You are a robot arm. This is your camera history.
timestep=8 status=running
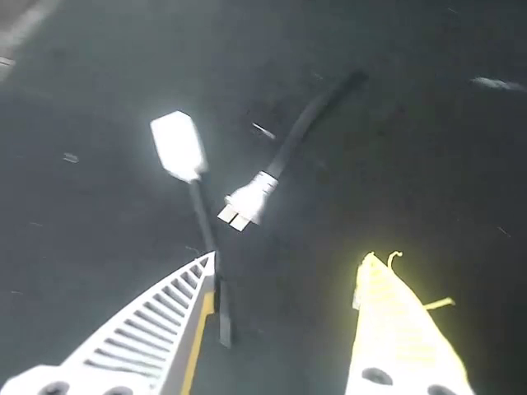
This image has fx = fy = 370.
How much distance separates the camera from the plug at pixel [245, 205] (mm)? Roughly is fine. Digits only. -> 298
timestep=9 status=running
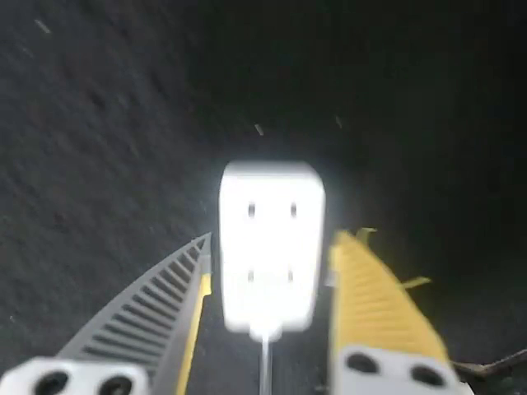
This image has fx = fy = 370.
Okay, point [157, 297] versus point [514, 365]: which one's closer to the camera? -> point [157, 297]
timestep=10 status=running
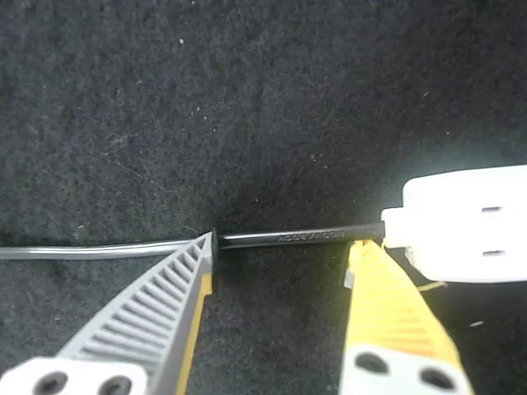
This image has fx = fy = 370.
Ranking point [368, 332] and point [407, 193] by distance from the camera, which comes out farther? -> point [407, 193]
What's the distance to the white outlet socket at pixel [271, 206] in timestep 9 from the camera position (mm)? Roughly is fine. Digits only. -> 115
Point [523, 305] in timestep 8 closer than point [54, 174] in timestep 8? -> yes
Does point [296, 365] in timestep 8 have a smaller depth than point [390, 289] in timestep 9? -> no
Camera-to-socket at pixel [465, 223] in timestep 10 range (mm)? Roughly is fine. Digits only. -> 98
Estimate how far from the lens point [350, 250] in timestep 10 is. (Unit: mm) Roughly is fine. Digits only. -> 114
